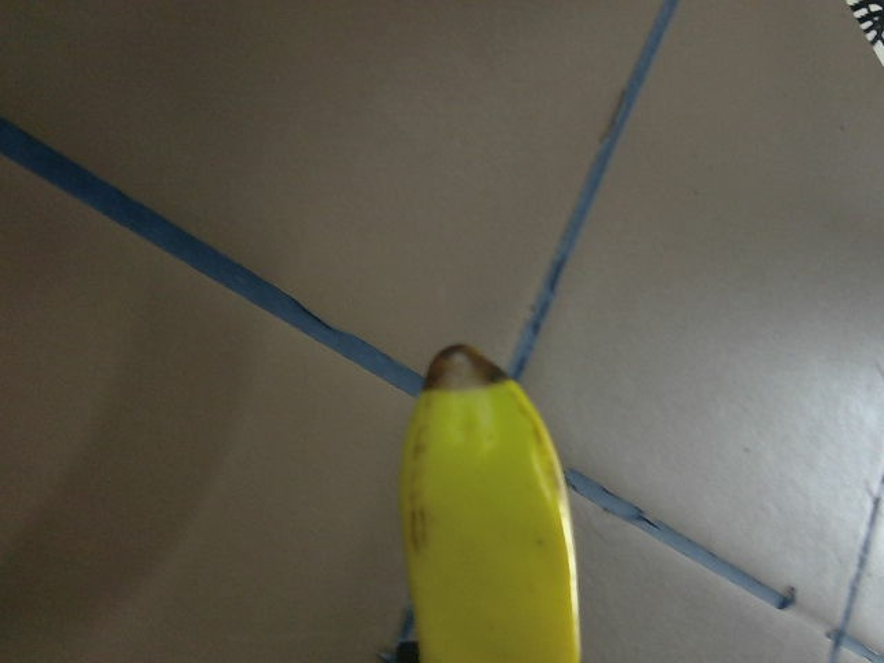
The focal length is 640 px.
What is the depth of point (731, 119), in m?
0.397
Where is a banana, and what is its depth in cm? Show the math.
Position in the image: (484, 496)
Edge pixels: (401, 516), (567, 498)
Size in the image = √((567 - 401)² + (516 - 498)²) = 167 px
Physical size ≈ 3.6 cm
Distance from the camera = focal length × physical size / size in the image = 640 × 3.6 / 167 = 13.8 cm
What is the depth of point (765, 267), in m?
0.427
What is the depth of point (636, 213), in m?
0.358
